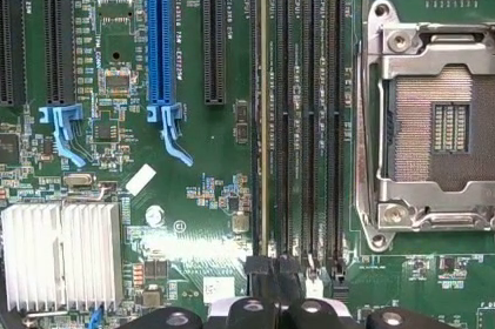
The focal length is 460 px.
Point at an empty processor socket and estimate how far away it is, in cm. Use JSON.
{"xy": [452, 131], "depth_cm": 18.8}
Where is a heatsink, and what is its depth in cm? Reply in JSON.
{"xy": [61, 254], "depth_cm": 18.3}
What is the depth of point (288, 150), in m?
0.189
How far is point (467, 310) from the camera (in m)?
0.196
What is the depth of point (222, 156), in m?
0.191
